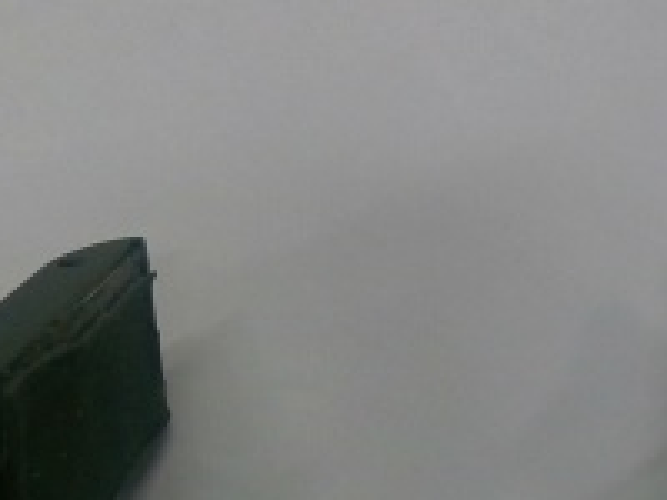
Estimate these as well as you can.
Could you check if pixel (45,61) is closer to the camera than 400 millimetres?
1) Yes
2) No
1
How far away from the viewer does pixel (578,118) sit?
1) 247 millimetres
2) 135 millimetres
2
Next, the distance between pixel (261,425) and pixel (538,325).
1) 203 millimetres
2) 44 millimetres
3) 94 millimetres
2
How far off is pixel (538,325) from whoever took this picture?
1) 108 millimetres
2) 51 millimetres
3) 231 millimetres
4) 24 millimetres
1
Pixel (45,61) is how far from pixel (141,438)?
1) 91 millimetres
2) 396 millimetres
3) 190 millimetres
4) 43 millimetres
1
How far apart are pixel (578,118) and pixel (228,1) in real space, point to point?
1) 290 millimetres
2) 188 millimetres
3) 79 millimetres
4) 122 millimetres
3
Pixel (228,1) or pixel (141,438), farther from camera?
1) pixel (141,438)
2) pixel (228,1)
2
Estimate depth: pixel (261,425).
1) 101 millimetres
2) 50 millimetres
1
